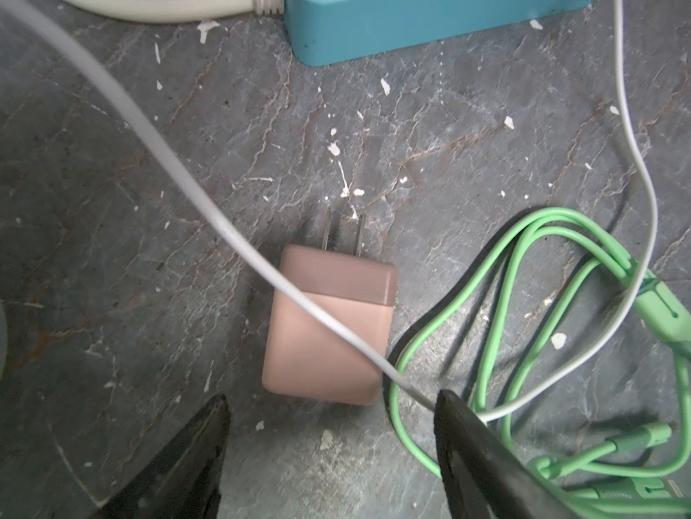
Relative to the camera, the pink charger seen at (323,341) sits at a depth of 9.7 centimetres.
The 3D distance between the pink charger seen at (323,341) and pixel (407,462) comes to 6.9 centimetres.
Between pixel (120,289) and pixel (544,248), the one lying at greater depth is pixel (544,248).
Compared with pixel (84,385), pixel (643,418) is farther from the lens by 3.9 centimetres.
The estimated depth of pixel (407,462) from the camera is 12.5 centimetres.
